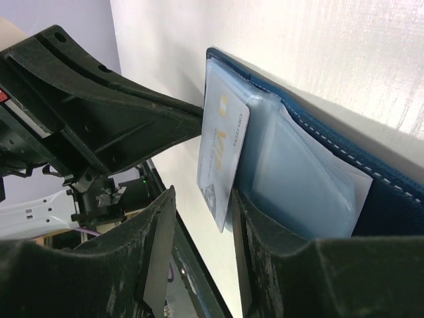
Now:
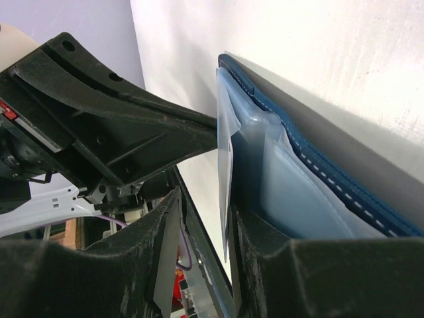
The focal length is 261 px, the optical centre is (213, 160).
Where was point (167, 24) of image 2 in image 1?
[148, 25]
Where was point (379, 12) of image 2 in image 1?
[364, 8]
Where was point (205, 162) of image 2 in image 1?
[188, 159]
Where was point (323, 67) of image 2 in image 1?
[313, 58]
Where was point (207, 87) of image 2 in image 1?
[192, 85]
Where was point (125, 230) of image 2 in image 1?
on the gripper
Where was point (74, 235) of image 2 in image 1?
hidden
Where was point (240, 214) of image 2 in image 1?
on the gripper
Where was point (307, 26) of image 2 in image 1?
[298, 22]
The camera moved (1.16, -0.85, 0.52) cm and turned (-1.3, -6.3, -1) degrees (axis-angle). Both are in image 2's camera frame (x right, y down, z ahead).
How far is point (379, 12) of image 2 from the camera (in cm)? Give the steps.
Same point in image 1: (364, 8)
Lens distortion: small
With the camera's turn undone = (364, 8) rotated by (1.3, 6.3, 1) degrees = (411, -9)
Disparity in x = 411 − 379 = 32 px
Pixels from centre = 411 − 213 = 198 px
Depth = (focal length × move right − pixels from centre × move ahead) / disparity = (261 × 1.16 − 198 × 0.52) / 32 = (302.76 − 102.96) / 32 = 199.8 / 32 = 6.2 cm
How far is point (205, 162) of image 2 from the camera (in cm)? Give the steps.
Same point in image 1: (188, 159)
Lens distortion: small
With the camera's turn undone = (188, 159) rotated by (1.3, 6.3, 1) degrees = (217, 153)
Disparity in x = 217 − 205 = 12 px
Pixels from centre = 217 − 213 = 4 px
Depth = (focal length × move right − pixels from centre × move ahead) / disparity = (261 × 1.16 − 4 × 0.52) / 12 = (302.76 − 2.08) / 12 = 300.68 / 12 = 25.1 cm
